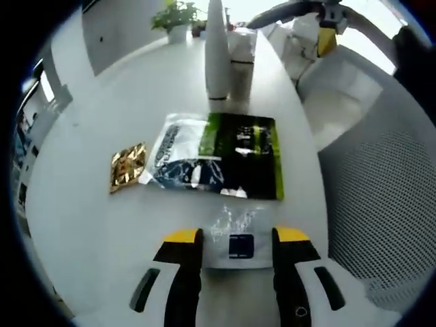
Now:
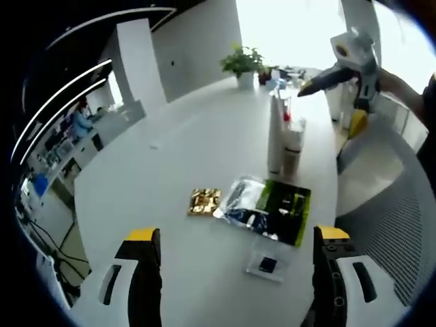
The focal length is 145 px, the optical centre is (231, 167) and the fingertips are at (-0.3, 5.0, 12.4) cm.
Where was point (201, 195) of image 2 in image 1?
[122, 159]
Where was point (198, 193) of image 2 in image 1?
[118, 157]
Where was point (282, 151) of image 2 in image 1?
[227, 66]
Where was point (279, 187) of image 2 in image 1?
[229, 119]
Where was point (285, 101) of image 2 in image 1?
[227, 10]
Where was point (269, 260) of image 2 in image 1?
[241, 238]
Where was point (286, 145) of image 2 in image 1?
[232, 57]
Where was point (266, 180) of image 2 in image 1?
[208, 114]
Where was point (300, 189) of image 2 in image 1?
[260, 118]
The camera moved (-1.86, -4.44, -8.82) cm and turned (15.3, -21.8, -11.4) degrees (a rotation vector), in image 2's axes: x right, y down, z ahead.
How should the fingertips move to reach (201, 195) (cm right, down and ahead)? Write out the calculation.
In image 1: (122, 159)
Lens distortion: too large to triangulate
Depth ~ 29.4 cm
Right of the camera ~ -6.2 cm
Down from the camera ~ 5.8 cm
From the fingertips = (right, down, depth) - fingertips = (-6.2, 5.8, 29.4) - (-0.3, 5.0, 12.4) = (-5.9, 0.8, 17.0) cm
If I closed now, would that point be between the fingertips? no
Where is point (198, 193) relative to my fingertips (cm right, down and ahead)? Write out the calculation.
In image 1: (118, 157)
Lens distortion: too large to triangulate
Depth ~ 29.9 cm
Right of the camera ~ -7.0 cm
Down from the camera ~ 5.5 cm
From the fingertips = (right, down, depth) - fingertips = (-7.0, 5.5, 29.9) - (-0.3, 5.0, 12.4) = (-6.7, 0.5, 17.5) cm
If I closed now, would that point be between the fingertips? no
